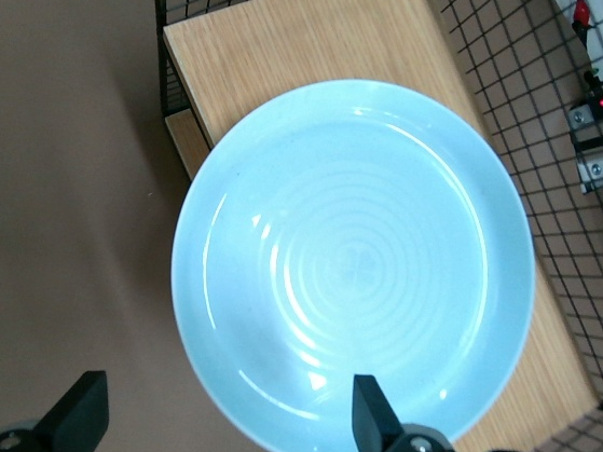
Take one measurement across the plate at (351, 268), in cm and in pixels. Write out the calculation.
True span ~ 18.4 cm
Opposite edges: (178, 327), (525, 218)
Span in the image = sqrt((525 - 178)**2 + (327 - 218)**2) = 364 px
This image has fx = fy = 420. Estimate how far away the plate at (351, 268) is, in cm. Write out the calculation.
Depth = focal length * true span / span in the image = 420 * 18.4 / 364 = 21.2 cm
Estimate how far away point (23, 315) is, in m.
0.325
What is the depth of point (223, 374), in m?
0.191
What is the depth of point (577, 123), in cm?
43.8
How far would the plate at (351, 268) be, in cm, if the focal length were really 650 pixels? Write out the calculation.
Depth = focal length * true span / span in the image = 650 * 18.4 / 364 = 32.9 cm
